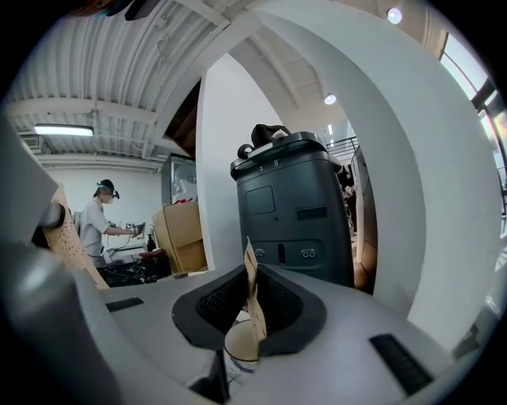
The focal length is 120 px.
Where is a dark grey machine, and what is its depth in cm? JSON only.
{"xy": [297, 209], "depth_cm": 46.0}
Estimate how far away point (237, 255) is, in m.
0.818
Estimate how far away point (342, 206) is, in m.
0.423
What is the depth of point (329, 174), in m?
0.434
